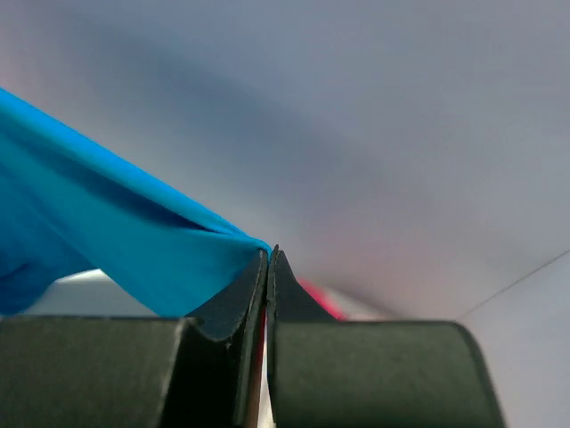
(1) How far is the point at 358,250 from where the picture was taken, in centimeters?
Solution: ~55.2 centimeters.
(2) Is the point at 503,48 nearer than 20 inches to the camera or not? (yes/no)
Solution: Yes.
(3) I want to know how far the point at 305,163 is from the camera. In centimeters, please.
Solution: ~49.3 centimeters.
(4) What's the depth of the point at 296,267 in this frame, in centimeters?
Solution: ~64.4 centimeters.
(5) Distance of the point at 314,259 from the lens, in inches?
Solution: ~24.1 inches.
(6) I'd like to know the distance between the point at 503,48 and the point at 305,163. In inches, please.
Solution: ~10.1 inches.
